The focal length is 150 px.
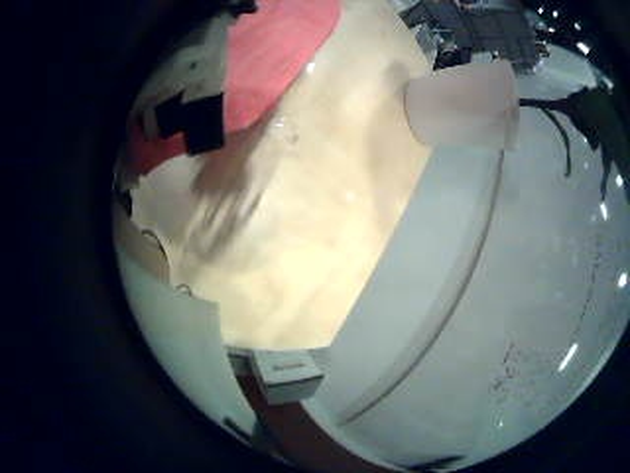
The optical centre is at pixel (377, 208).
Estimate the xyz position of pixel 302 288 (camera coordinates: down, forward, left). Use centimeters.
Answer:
(12.9, 20.3, 12.3)

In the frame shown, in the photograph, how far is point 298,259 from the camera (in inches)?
7.54

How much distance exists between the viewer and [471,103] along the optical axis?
0.177 meters

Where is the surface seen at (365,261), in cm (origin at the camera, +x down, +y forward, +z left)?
(10.8, 29.1, 2.7)

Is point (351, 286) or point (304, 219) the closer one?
point (304, 219)

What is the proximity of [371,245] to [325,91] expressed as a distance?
0.274m

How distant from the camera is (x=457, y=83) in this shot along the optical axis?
177mm

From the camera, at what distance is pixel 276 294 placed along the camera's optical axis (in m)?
0.173

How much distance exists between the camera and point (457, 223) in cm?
67.0

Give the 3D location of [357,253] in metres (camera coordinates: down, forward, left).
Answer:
(0.085, 0.271, 0.040)

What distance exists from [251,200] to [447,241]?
2.407 ft

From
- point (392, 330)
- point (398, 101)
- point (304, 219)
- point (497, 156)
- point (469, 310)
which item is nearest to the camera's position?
point (304, 219)

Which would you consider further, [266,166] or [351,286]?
[351,286]

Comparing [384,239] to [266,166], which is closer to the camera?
[266,166]

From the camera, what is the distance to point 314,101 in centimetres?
15.5

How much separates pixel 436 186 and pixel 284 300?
2.740ft

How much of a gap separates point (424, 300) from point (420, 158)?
620mm

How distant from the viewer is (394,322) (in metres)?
0.622

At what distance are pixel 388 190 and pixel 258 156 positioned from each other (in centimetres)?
22.3

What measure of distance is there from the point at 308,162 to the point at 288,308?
232 millimetres

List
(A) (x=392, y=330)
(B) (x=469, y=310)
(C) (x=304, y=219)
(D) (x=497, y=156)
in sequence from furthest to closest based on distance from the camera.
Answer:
(D) (x=497, y=156) > (A) (x=392, y=330) > (B) (x=469, y=310) > (C) (x=304, y=219)

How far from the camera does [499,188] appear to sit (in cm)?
60.9

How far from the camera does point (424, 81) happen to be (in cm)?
22.2
